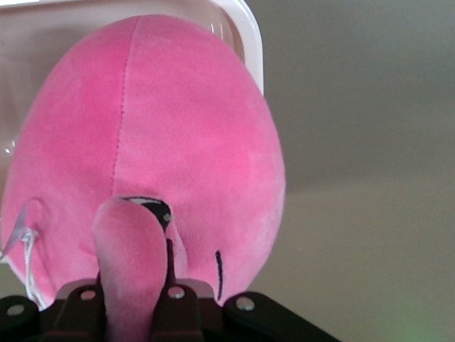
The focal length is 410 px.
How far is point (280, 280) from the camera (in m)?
0.523
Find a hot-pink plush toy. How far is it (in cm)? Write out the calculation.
Pixel: (150, 114)
Edges: (14, 269), (261, 96)
Size in pixels = sqrt((261 - 14)^2 + (269 - 96)^2) = 302 px
Real size ≈ 14.3 cm
Depth = focal length * real size / size in pixels = 410 * 14.3 / 302 = 19.4 cm
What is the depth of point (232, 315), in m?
0.106
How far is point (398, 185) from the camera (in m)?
0.456
